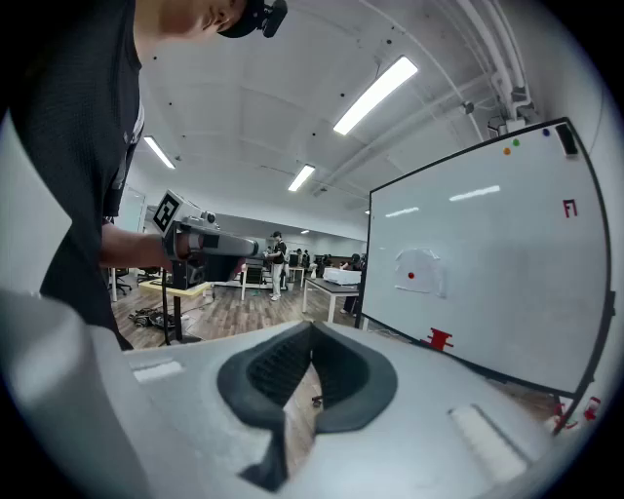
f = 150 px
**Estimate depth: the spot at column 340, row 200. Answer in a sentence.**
Judging by eye, the spot at column 340, row 200 is 5.63 m from the camera.

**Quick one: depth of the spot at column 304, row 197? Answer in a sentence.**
From the lens, the spot at column 304, row 197 is about 5.15 m away.

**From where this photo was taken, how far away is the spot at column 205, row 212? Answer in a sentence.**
From the viewpoint of this photo, the spot at column 205, row 212 is 0.23 m away.

